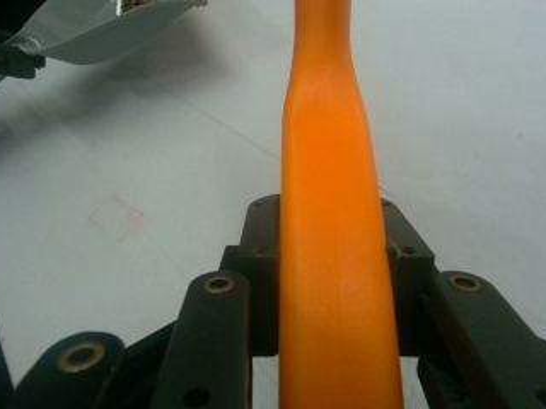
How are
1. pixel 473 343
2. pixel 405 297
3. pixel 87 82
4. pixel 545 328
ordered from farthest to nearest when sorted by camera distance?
pixel 87 82 → pixel 545 328 → pixel 405 297 → pixel 473 343

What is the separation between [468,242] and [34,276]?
0.885 ft

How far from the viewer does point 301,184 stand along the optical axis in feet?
0.274

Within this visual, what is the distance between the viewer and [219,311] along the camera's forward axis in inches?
2.52

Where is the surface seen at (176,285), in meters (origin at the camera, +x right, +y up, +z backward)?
(-0.055, -0.046, -0.213)

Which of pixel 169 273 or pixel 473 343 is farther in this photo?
pixel 169 273

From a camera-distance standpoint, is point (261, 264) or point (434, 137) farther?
point (434, 137)

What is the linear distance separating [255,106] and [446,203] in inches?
6.13

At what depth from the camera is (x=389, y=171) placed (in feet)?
0.679

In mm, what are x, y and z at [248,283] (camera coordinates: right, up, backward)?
(-5, -15, -72)

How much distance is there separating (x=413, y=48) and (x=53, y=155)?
30.9cm

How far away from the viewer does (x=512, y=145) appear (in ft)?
0.622

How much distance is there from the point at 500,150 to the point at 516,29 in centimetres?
10.3

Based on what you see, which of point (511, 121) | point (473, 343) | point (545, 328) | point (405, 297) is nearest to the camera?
point (473, 343)

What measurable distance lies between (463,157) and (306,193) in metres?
0.149

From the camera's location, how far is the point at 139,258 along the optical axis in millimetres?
234

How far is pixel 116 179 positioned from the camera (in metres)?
0.284

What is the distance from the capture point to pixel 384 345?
0.068m

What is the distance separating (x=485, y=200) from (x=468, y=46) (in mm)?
122

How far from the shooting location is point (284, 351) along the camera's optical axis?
2.78 inches

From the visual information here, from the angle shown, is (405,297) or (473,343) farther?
(405,297)

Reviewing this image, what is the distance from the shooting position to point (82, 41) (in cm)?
27.5

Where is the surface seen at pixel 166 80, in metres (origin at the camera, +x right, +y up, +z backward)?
(-0.097, 0.112, -0.340)
